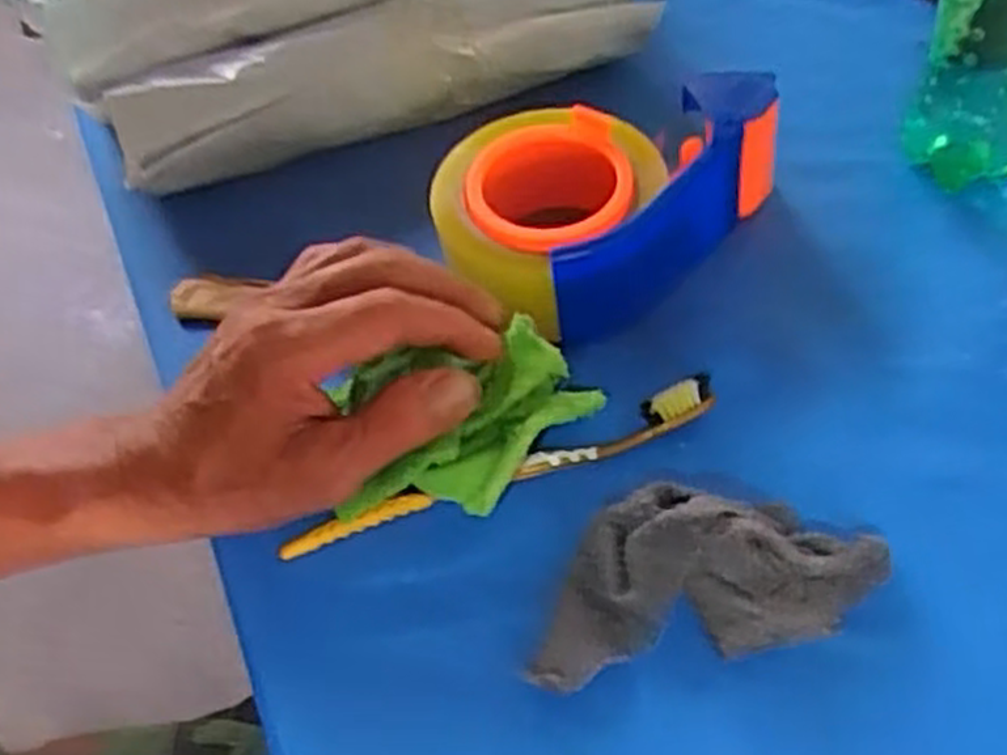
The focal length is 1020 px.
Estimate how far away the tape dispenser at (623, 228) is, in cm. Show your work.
Edges: (435, 235), (775, 170)
True size across the line of sight ≈ 16.1 cm
Apparent size = √((775 - 435)² + (235 - 170)²) = 346 px
Distance from the camera = focal length × true size / apparent size = 1020 × 16.1 / 346 = 47.5 cm
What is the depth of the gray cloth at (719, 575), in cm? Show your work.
Edges: (541, 629), (890, 556)
True size across the line of sight ≈ 13.4 cm
Apparent size = √((890 - 541)² + (629 - 556)²) = 357 px
Distance from the camera = focal length × true size / apparent size = 1020 × 13.4 / 357 = 38.3 cm
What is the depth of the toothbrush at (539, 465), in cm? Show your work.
Edges: (287, 561), (714, 391)
True size across the line of sight ≈ 18.9 cm
Apparent size = √((714 - 287)² + (561 - 391)²) = 460 px
Distance from the camera = focal length × true size / apparent size = 1020 × 18.9 / 460 = 41.9 cm
